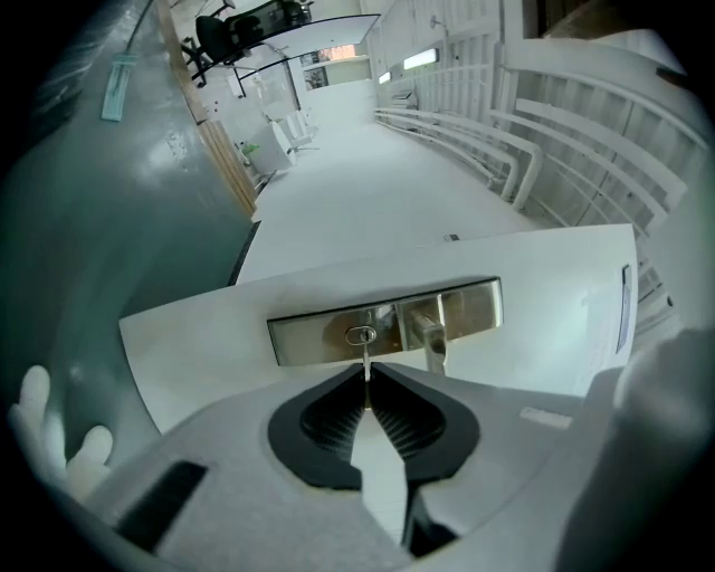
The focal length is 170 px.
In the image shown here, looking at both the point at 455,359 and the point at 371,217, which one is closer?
the point at 455,359

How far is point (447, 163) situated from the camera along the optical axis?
1559mm

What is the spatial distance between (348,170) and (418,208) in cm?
109.5

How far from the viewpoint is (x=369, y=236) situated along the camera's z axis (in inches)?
42.84

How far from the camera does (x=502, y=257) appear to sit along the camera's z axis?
20.1 cm

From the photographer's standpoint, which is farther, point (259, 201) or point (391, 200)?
point (259, 201)

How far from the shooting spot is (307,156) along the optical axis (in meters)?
2.299

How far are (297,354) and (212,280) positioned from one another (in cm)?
101.6

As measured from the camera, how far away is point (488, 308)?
196mm

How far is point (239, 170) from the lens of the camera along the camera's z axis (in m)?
1.339

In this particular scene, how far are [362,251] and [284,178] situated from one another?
1.875 m

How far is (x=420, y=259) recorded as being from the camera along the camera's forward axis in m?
0.202

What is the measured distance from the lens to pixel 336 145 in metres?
2.416

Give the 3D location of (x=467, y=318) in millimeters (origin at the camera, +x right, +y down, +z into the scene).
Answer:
(140, 45, 197)

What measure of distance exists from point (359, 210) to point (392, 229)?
0.352m

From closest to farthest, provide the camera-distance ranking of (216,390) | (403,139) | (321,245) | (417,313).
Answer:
(417,313), (216,390), (321,245), (403,139)

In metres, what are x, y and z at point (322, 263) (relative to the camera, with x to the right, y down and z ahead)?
(-0.234, -0.132, 1.017)

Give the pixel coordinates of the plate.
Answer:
[324, 334]

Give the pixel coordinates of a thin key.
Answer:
[364,360]
